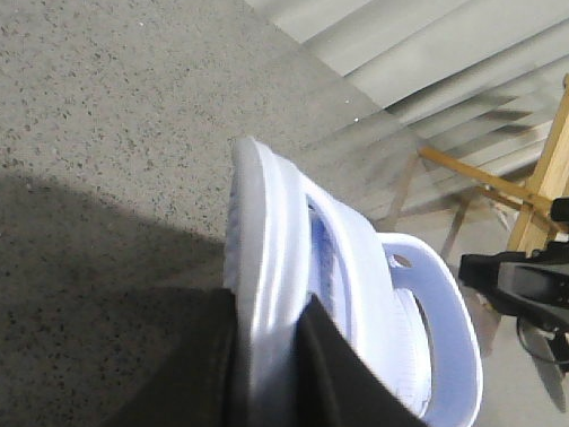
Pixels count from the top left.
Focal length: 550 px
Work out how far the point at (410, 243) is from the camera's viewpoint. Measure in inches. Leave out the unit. 9.8
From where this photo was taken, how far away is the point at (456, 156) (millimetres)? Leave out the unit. 1228
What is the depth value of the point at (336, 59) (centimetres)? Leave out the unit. 70.1
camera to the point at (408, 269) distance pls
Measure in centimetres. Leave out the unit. 25.5
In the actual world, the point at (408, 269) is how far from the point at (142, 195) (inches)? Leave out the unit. 5.5
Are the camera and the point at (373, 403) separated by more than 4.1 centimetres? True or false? true
